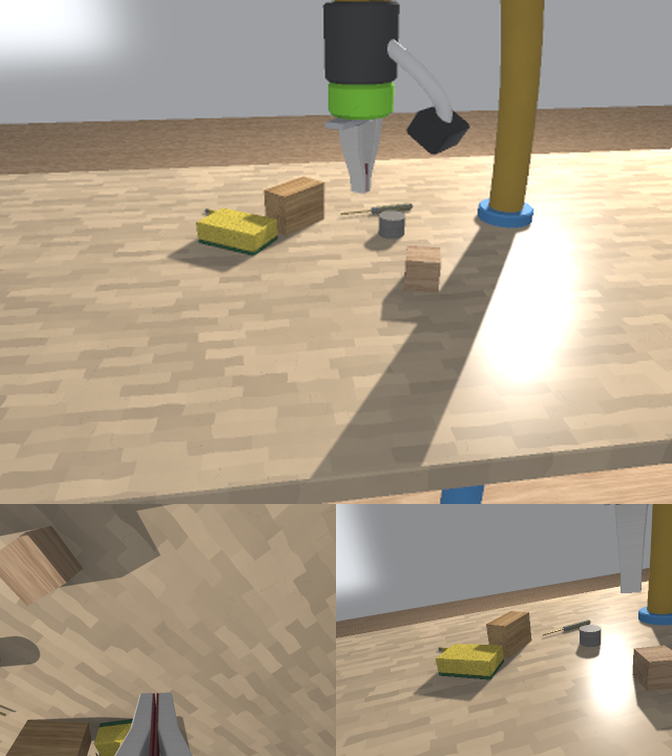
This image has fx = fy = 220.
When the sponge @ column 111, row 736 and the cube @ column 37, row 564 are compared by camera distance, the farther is the sponge.
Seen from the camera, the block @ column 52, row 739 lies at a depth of 31 centimeters.
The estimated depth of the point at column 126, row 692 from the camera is 31 centimeters.
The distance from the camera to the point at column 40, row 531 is 18 centimeters.
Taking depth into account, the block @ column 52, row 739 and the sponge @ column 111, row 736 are 8 centimeters apart.
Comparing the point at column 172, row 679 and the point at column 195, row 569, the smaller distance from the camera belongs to the point at column 195, row 569.
